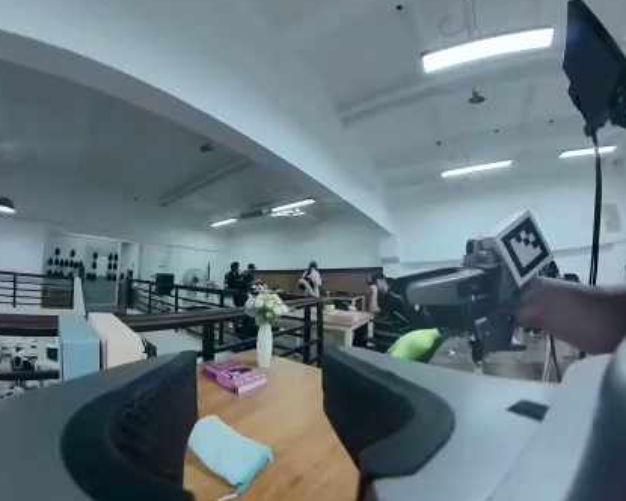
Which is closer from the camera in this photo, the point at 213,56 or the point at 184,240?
the point at 213,56

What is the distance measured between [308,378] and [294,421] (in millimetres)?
335

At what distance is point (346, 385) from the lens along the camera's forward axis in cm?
8.4

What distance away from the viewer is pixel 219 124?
48.21 inches

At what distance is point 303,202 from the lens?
16.317 feet

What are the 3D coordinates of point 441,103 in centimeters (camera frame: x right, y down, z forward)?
(190.1, -199.9, 280.7)

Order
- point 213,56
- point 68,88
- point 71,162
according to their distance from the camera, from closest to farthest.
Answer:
point 213,56 < point 68,88 < point 71,162

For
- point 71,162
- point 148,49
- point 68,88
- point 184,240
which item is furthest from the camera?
point 184,240

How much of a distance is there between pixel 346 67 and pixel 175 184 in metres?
4.212

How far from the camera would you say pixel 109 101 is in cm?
185.8

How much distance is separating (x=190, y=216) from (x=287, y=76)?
4.553 m

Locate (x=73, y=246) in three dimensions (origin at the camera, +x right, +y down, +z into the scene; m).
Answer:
(-5.597, -0.024, 3.549)

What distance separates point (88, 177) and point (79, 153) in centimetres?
107.1

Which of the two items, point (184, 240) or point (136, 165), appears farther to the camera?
point (184, 240)

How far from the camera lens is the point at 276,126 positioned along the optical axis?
1733mm

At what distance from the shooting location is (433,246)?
480.1 centimetres

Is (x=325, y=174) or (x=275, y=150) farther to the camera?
(x=325, y=174)

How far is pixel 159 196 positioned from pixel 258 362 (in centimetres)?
560.8

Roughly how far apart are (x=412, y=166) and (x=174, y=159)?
454.9cm

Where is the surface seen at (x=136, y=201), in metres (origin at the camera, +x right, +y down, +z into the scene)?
(-4.331, -1.228, 4.500)

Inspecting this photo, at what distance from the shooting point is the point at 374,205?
13.151ft

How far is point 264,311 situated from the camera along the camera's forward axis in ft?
3.187

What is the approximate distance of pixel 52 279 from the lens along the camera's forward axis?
3067 millimetres
